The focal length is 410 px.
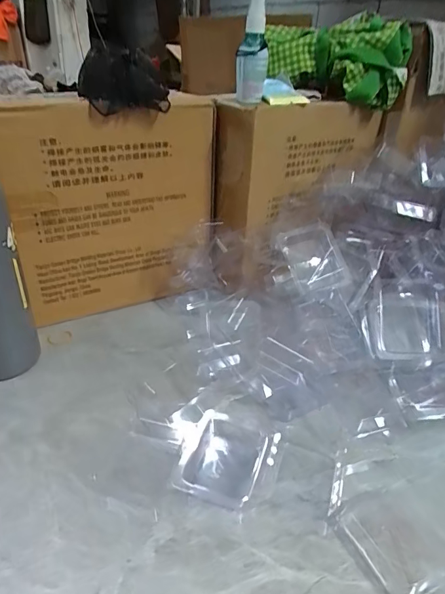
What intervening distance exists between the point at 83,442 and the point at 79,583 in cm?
13.3

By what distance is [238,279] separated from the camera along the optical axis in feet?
1.976

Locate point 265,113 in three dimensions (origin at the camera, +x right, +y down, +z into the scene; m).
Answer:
(0.053, -0.227, 0.519)

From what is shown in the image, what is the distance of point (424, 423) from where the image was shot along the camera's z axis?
0.437m

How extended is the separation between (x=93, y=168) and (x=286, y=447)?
1.272 ft

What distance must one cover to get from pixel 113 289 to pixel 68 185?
15.7 cm

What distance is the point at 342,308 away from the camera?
0.522 meters

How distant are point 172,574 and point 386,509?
0.623 feet

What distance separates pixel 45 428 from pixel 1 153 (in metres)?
0.336

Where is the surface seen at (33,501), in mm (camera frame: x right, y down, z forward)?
(-161, 174, 340)

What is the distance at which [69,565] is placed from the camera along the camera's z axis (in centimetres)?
29.9

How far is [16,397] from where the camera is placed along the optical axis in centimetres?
44.8

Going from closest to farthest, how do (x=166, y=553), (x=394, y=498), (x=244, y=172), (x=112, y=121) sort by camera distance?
(x=166, y=553) < (x=394, y=498) < (x=112, y=121) < (x=244, y=172)

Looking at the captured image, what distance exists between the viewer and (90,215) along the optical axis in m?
0.523

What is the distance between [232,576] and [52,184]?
1.440 feet

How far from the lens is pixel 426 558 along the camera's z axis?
1.041 feet

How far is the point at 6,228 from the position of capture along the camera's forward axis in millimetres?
400

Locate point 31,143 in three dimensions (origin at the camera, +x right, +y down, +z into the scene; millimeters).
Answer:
(-227, -182, 492)

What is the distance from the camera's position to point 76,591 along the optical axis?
284 mm

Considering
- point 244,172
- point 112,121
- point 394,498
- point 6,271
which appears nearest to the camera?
point 394,498

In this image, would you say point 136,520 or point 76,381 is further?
point 76,381

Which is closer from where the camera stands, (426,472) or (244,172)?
(426,472)

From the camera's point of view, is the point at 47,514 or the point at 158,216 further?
the point at 158,216
